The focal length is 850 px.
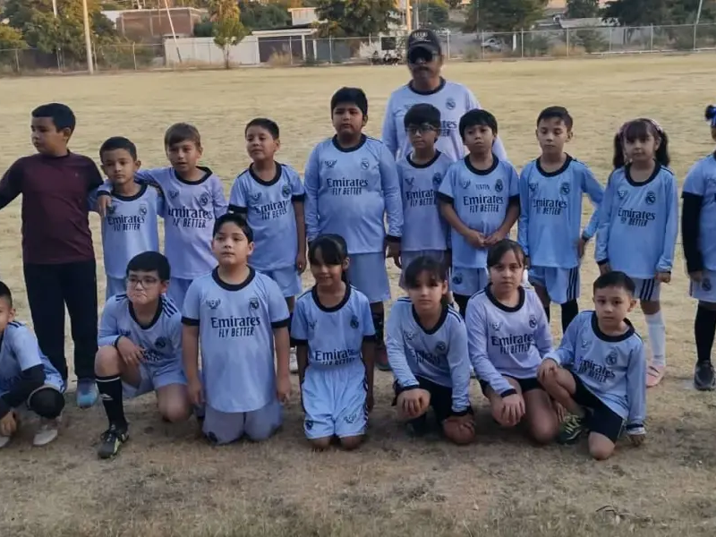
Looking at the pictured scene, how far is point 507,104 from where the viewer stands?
59.9 feet

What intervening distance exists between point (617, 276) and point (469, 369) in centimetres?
81

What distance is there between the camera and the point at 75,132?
15866 millimetres

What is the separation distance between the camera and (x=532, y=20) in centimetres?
5202

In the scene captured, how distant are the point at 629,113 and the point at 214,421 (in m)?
13.5

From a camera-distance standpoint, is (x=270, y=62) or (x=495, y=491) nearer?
(x=495, y=491)

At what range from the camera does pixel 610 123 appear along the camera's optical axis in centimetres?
1442

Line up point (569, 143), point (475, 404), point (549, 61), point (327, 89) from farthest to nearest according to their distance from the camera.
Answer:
1. point (549, 61)
2. point (327, 89)
3. point (569, 143)
4. point (475, 404)

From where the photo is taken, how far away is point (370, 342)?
4157 millimetres

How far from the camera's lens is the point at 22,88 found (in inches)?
1275

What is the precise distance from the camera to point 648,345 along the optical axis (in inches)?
199

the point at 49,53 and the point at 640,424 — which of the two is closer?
the point at 640,424

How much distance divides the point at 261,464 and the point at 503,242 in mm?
1504

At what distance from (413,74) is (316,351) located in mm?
2033

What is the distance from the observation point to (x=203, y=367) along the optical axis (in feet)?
13.4

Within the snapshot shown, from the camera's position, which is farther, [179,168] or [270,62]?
[270,62]

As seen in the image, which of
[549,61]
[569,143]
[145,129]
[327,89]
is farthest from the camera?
[549,61]

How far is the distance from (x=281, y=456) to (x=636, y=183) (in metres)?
2.33

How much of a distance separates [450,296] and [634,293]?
1.28 meters

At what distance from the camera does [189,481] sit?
11.9ft

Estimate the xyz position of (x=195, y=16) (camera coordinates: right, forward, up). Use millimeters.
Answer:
(-13537, 71213, 21035)

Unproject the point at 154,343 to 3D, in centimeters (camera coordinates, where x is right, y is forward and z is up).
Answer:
(-100, 422, -37)

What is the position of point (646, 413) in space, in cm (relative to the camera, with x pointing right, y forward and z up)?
(141, 409, -71)
